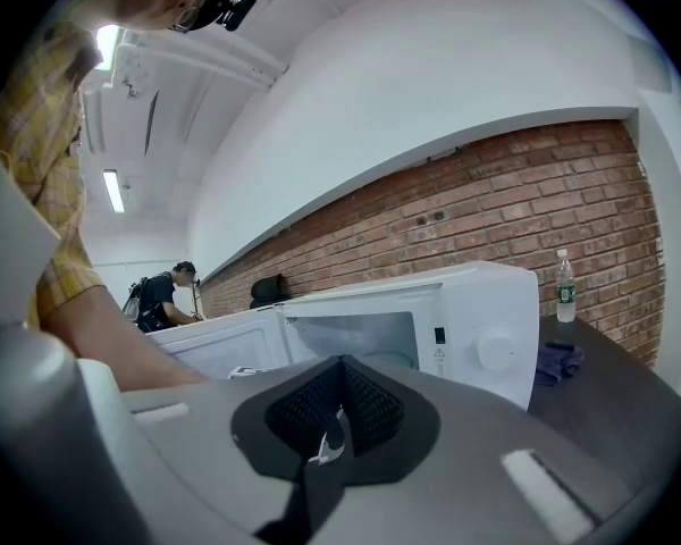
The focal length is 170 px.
Question: How big is the depth gap between the point at (380,196) and the point at (351,295)?
Answer: Roughly 0.463 meters

Question: The point at (292,277) vs the point at (313,134): is the first one nearer the camera? Answer yes or no.
Answer: No

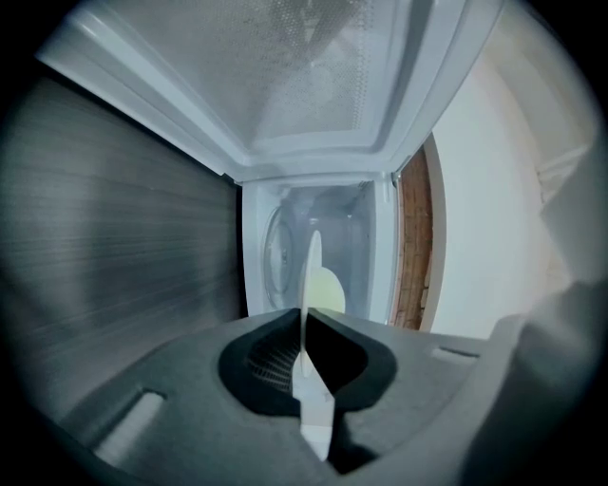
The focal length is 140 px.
Question: How big is the depth gap between the point at (275,268) and the point at (199,252)?
Answer: Roughly 0.121 meters

Question: The point at (354,320) vs the point at (403,203): is the first one nearer the camera? Answer yes or no.
Answer: Yes

